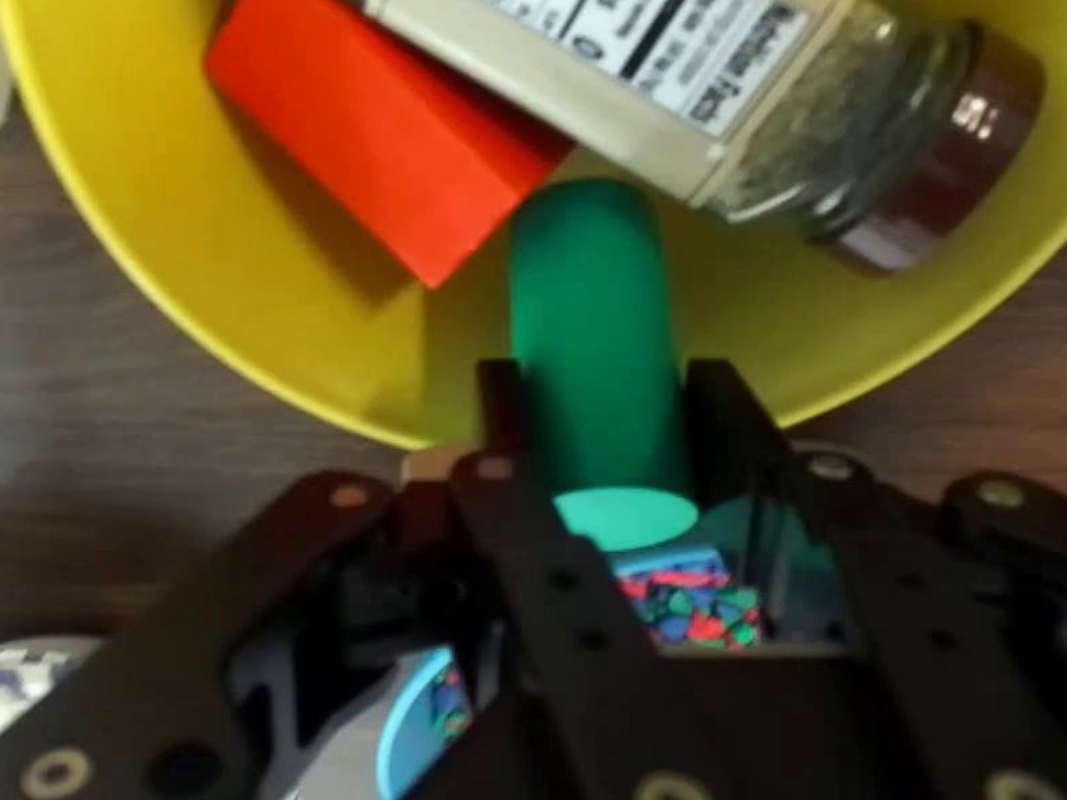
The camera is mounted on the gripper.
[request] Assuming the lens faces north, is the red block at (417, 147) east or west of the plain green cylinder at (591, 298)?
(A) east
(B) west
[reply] (B) west
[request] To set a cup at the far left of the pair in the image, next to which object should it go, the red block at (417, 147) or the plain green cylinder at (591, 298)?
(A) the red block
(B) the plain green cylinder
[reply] (A) the red block
